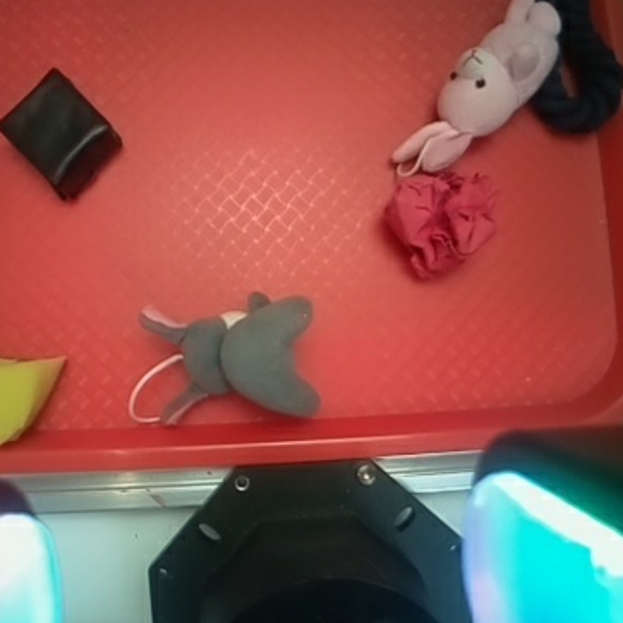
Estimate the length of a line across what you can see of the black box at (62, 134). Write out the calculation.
Actual size ≈ 4.1 cm
Edges: (31, 163), (93, 107)
Size in pixels = √((93 − 31)² + (163 − 107)²) = 84 px
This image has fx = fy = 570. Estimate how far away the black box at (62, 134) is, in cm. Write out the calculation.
Distance = focal length × actual size ÷ size in pixels = 570 × 4.1 ÷ 84 = 27.8 cm
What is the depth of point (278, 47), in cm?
29.3
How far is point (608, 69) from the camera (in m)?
0.272
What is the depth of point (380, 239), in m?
0.288
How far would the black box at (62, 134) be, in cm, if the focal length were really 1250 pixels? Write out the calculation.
Distance = focal length × actual size ÷ size in pixels = 1250 × 4.1 ÷ 84 = 61.0 cm
